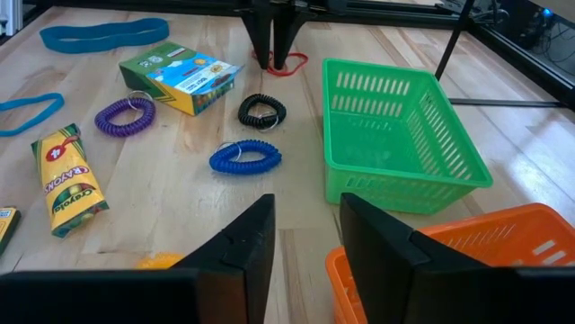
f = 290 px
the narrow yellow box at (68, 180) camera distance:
20cm.
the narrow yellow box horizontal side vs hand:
Left.
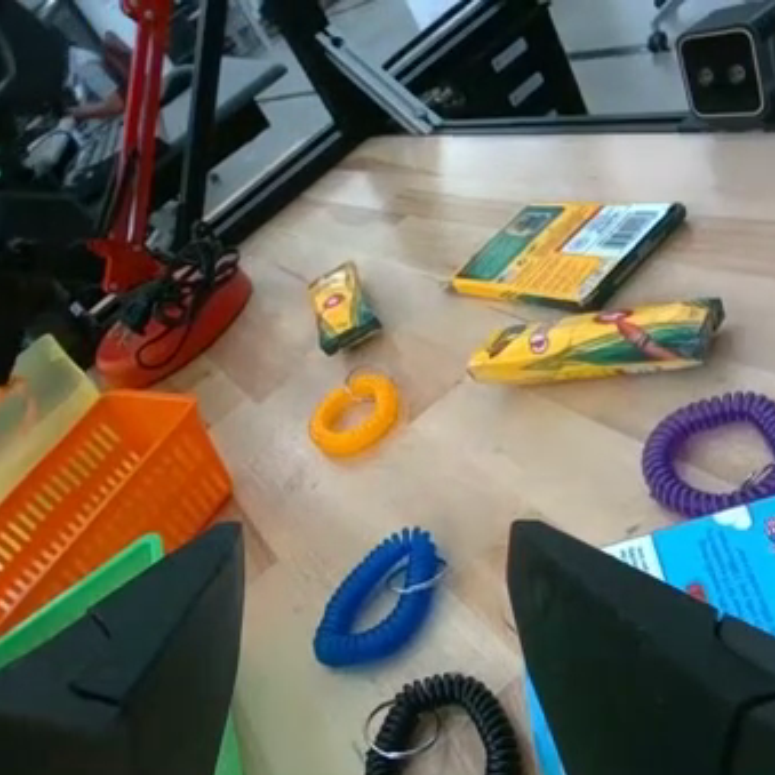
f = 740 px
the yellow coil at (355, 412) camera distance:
39cm.
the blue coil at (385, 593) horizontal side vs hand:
Right.
